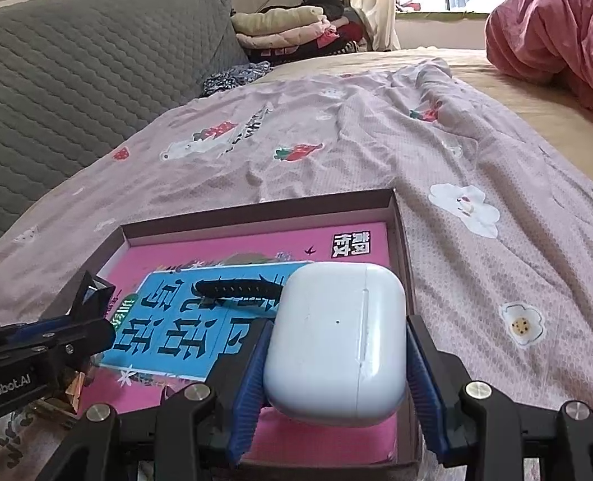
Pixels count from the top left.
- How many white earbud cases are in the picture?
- There is one white earbud case.
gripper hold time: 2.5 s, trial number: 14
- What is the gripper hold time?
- 2.5 s
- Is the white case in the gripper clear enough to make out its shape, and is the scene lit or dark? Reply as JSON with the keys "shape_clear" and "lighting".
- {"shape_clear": true, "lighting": "lit"}
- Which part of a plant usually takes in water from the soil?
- The roots
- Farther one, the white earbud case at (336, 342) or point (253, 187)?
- point (253, 187)
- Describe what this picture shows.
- A black and blue robot gripper is around a white earbud case above a shallow box holding a pink and blue printed item, on a bed with a patterned pinkish cover.
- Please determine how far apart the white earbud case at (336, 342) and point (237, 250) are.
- 228mm
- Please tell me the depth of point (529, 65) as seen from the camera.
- 614mm
